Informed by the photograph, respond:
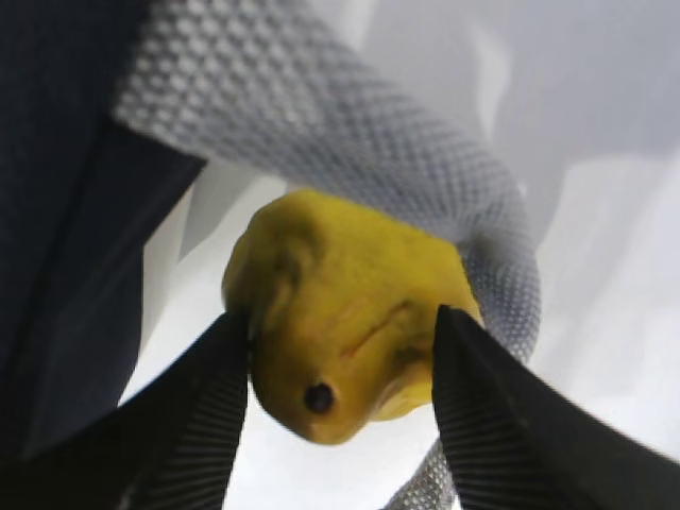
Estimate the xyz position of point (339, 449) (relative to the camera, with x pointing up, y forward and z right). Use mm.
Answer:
(-84, 205, -1)

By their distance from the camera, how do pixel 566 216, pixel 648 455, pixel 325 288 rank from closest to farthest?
pixel 648 455
pixel 325 288
pixel 566 216

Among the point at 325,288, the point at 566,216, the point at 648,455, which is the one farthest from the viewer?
the point at 566,216

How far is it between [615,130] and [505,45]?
4.1 cm

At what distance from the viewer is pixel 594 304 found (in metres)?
0.161

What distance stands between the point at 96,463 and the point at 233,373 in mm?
42

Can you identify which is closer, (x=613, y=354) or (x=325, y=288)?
(x=325, y=288)

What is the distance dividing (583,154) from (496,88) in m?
0.032

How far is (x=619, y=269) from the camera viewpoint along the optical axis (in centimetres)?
15.6

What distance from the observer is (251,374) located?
11.7 cm

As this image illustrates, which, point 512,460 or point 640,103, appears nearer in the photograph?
point 512,460

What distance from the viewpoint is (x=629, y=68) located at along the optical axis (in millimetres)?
147

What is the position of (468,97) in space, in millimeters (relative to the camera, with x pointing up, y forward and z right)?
(44, 165, 40)

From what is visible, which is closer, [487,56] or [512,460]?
[512,460]

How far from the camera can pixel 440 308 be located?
0.382ft

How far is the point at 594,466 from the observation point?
0.209 ft

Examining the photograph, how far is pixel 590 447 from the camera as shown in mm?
68

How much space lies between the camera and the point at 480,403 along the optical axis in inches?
3.46

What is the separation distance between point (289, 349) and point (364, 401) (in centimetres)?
1.9

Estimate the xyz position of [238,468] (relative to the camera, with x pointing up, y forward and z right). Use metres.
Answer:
(-0.100, 0.227, -0.045)

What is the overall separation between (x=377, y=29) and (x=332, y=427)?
127 mm

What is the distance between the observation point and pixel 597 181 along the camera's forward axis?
0.507 feet

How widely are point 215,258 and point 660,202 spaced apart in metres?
0.148
